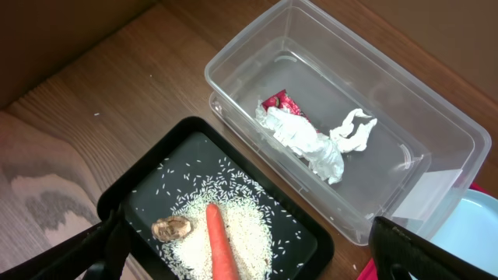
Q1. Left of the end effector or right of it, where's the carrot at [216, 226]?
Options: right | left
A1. left

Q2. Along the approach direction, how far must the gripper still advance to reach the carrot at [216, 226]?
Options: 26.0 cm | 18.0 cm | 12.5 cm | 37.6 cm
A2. 18.0 cm

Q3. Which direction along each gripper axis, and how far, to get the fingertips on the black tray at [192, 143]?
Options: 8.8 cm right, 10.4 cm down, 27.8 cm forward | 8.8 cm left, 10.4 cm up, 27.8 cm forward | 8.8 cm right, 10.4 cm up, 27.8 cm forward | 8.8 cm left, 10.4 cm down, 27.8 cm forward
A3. 8.8 cm left, 10.4 cm down, 27.8 cm forward

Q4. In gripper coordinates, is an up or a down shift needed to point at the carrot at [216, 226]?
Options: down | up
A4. down

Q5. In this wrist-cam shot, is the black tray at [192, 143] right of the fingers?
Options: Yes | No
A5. No

